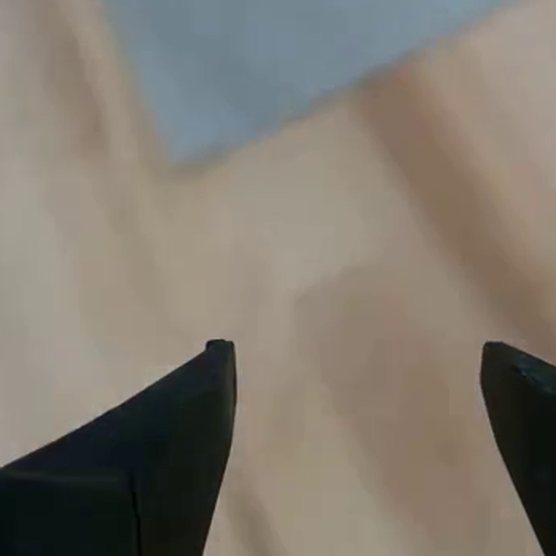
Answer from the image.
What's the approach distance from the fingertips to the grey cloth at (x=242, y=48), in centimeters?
about 17.2 centimeters

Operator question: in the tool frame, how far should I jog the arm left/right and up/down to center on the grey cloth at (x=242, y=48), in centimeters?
left by 4.7 centimeters; up by 6.9 centimeters

